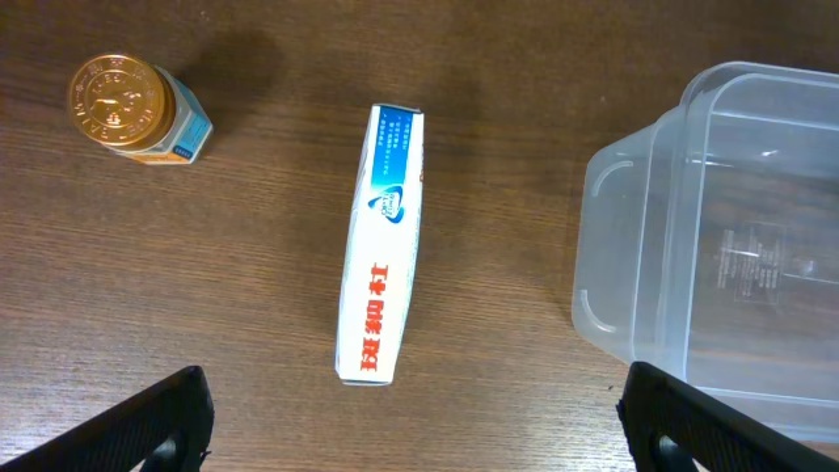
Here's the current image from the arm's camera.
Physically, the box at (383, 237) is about 12.2 cm in length.
